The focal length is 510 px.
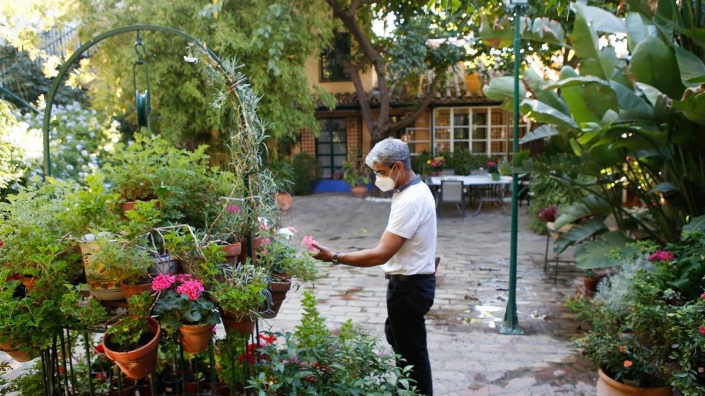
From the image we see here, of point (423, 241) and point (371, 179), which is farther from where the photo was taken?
point (371, 179)

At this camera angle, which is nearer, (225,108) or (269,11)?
(225,108)

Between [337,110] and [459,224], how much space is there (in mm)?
7450

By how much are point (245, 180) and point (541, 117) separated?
12.9 feet

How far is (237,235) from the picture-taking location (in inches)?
101

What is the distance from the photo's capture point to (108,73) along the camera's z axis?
10531mm

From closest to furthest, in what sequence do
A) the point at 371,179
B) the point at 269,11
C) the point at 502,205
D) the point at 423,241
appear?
the point at 423,241 → the point at 269,11 → the point at 502,205 → the point at 371,179

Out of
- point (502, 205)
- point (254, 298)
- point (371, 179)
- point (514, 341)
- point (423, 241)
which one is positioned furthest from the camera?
point (371, 179)

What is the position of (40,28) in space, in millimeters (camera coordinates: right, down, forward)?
(-2751, -1499, 4488)

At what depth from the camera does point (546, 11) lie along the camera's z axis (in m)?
2.36

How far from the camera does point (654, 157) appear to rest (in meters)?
5.30

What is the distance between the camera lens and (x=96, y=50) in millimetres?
10656

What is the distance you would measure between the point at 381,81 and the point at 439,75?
164 cm

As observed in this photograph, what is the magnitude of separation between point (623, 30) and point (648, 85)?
124cm

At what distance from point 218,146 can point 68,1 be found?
15.8 feet

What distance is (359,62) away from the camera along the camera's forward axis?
14617mm

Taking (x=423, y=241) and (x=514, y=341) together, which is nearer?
(x=423, y=241)

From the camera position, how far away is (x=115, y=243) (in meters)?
2.20

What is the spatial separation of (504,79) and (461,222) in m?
6.03

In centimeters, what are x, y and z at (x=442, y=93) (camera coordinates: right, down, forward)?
(272, -316, 1534)

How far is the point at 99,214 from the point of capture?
96.0 inches

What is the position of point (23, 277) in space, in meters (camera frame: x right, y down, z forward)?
(-1.56, 0.38, 2.42)

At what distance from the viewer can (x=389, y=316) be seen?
3217 millimetres
